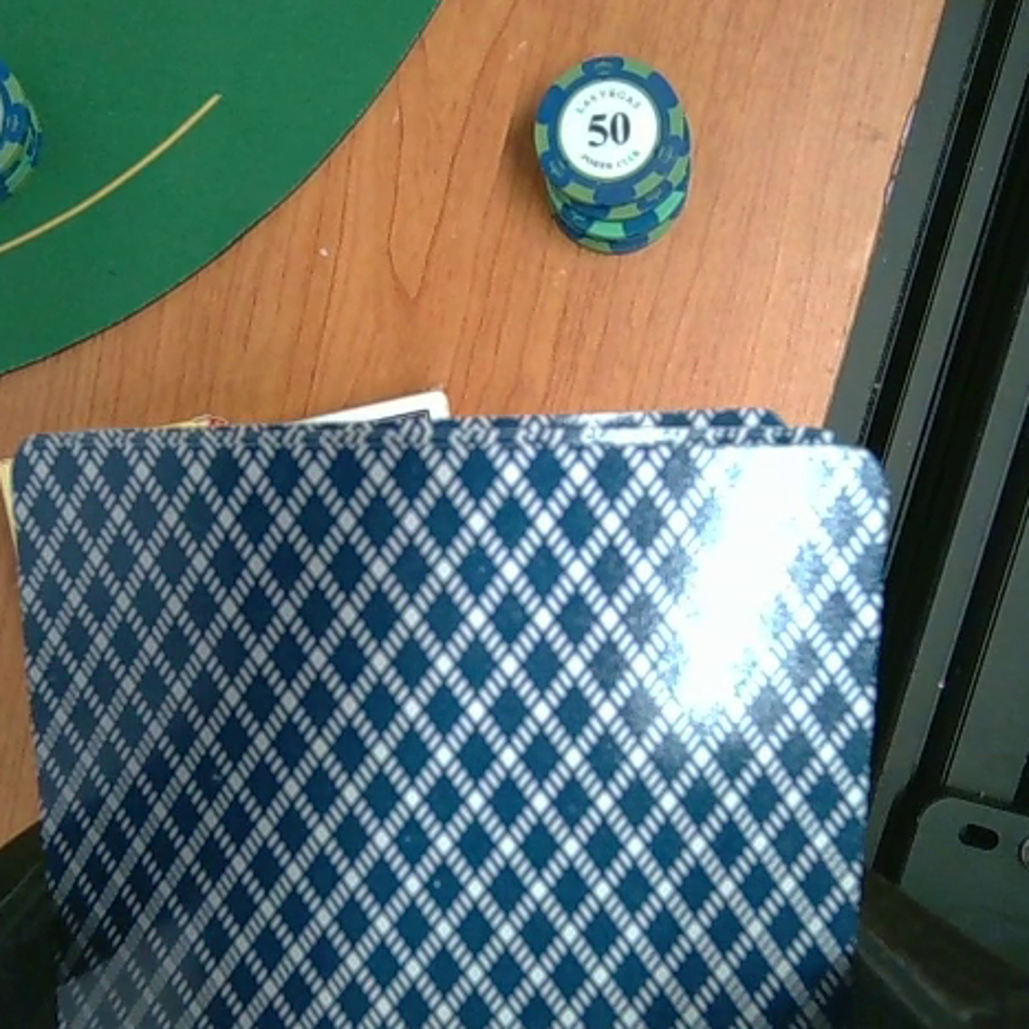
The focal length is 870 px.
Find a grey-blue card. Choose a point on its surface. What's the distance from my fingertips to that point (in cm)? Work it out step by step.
Where the fingertips would meet: at (423, 834), depth ≈ 9.5 cm
Grey-blue card: at (452, 730), depth ≈ 6.0 cm
Forward = object depth - fingertip depth = 6.0 - 9.5 = -3.5 cm
Right of the fingertips ≈ 0.2 cm
Down from the fingertips ≈ -2.0 cm
Distance = sqrt(forward^2 + right^2 + down^2) = sqrt((-3.5)^2 + 0.2^2 + (-2.0)^2) = 4.0 cm
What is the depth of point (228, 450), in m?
0.061
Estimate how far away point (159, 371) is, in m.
0.263
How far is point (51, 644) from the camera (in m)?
0.066
